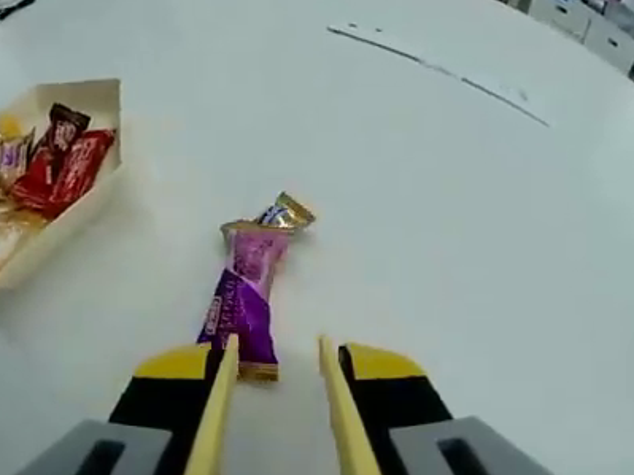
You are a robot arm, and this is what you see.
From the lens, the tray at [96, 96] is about 225 mm away.
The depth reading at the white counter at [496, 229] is 212 mm.
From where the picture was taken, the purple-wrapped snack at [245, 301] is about 153 mm away.
